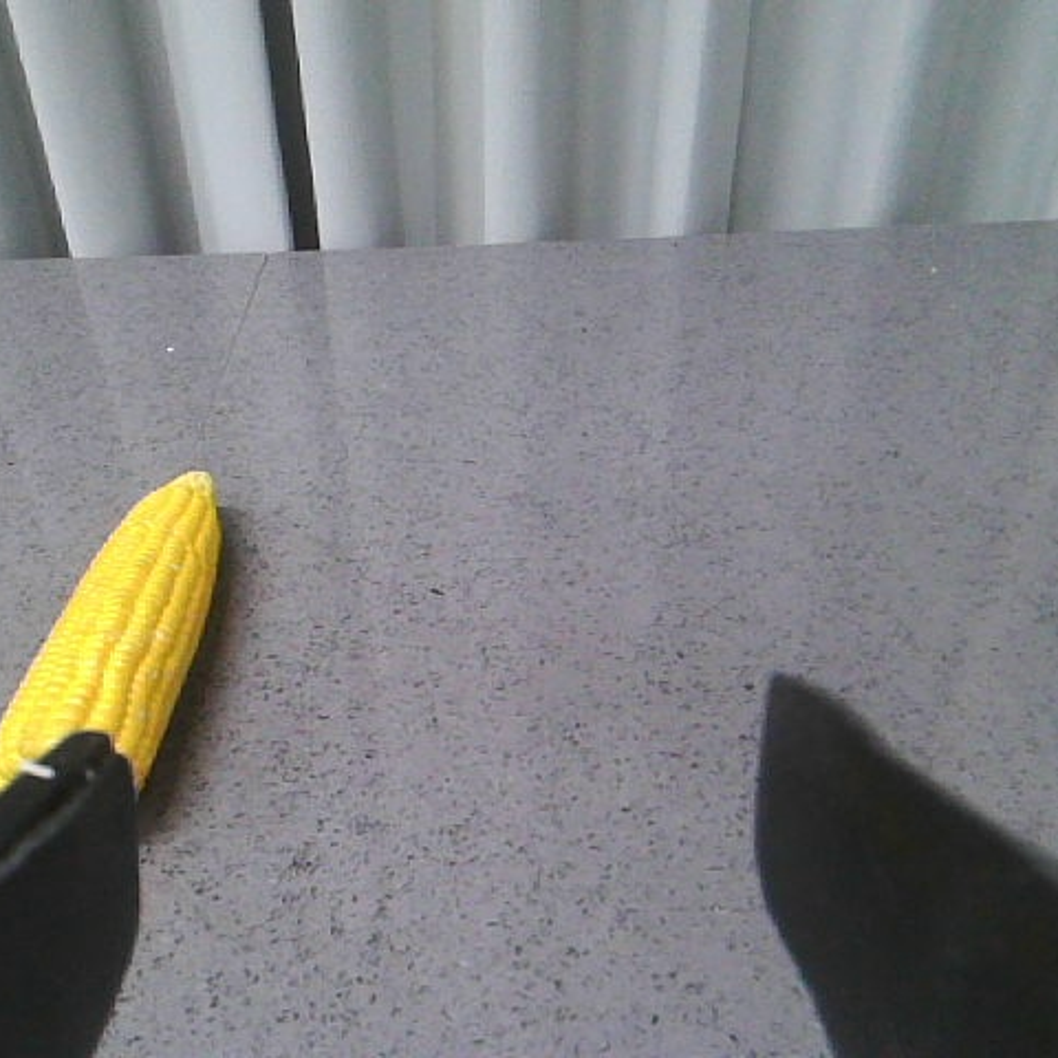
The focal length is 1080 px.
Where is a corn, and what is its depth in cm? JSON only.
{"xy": [109, 671], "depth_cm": 34.4}
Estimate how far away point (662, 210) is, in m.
0.716
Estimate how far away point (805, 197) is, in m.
0.725
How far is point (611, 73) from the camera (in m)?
0.678
